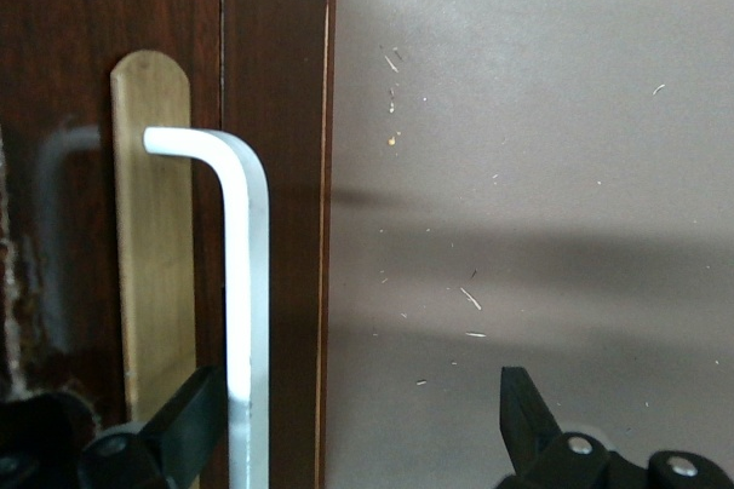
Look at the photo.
From the hand's current position, the handle at (235, 162) is to the left.
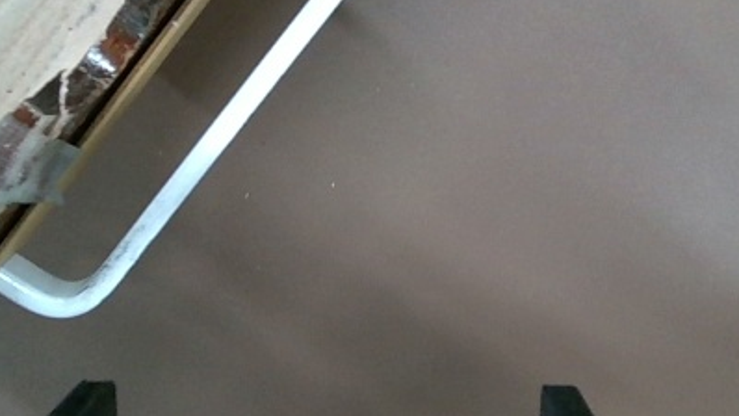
From the hand's current position, the handle at (54, 298) is to the left.
